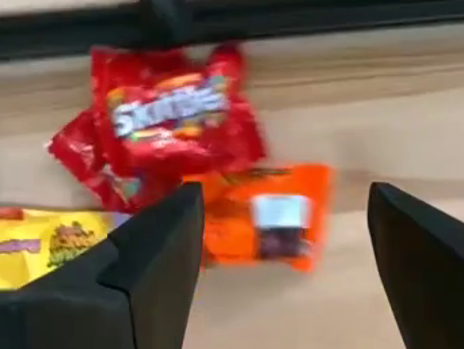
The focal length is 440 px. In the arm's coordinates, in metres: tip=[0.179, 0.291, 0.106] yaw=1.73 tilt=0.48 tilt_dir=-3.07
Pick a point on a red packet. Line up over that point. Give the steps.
Red packet: pixel (178, 112)
Going straight down, the gripper lands at: (264, 196)
Gap right in the image ≈ -0.040 m
Gap up in the image ≈ 0.039 m
Image right, in the arm's axes = (cos(yaw), sin(yaw)) = (cos(1.73), sin(1.73)) = (-0.159, 0.987)
Image up, in the arm's axes = (-sin(yaw), cos(yaw)) = (-0.987, -0.159)
Move = gap right × image right + gap up × image up = -0.040 × (-0.159, 0.987) + 0.039 × (-0.987, -0.159) = (-0.032, -0.046) m
New position = tip + move = (0.179, 0.291) + (-0.032, -0.046) = (0.147, 0.245) m
Distance to move = √((-0.032)² + (-0.046)²) = 0.056 m
Lined up already (within 0.02 m)? 0.056 ≥ 0.02, so no
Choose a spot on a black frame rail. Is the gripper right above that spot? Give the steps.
Black frame rail: pixel (221, 11)
Going straight down, the gripper lands at: (264, 196)
Gap right in the image ≈ -0.021 m
Gap up in the image ≈ 0.090 m
Image right, in the arm's axes = (cos(yaw), sin(yaw)) = (cos(1.73), sin(1.73)) = (-0.159, 0.987)
Image up, in the arm's axes = (-sin(yaw), cos(yaw)) = (-0.987, -0.159)
Move = gap right × image right + gap up × image up = -0.021 × (-0.159, 0.987) + 0.090 × (-0.987, -0.159) = (-0.085, -0.035) m
New position = tip + move = (0.179, 0.291) + (-0.085, -0.035) = (0.094, 0.256) m
Distance to move = √((-0.085)² + (-0.035)²) = 0.092 m
Lined up (within 0.02 m)? 0.092 ≥ 0.02, so no
